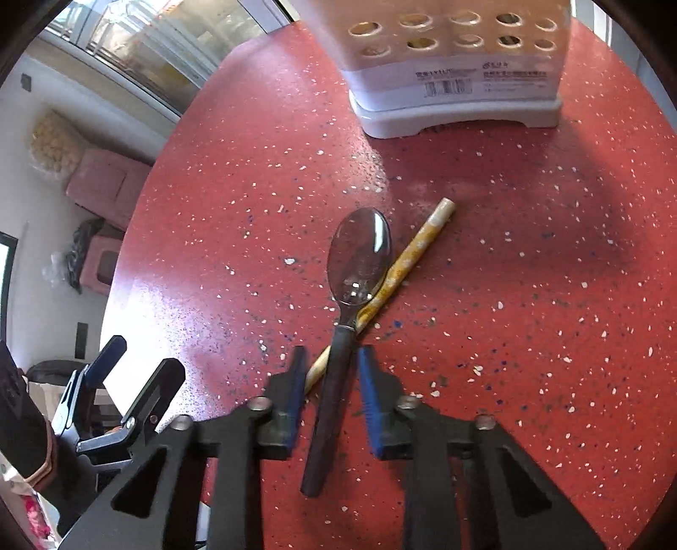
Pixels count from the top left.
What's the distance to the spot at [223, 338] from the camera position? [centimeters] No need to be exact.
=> 17 centimeters.
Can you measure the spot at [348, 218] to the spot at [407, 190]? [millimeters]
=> 41 millimeters.
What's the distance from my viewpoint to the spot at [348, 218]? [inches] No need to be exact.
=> 5 inches.
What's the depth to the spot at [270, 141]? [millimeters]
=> 202 millimeters.
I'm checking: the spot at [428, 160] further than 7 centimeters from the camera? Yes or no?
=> Yes.
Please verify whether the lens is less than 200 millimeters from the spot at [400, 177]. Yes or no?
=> Yes.
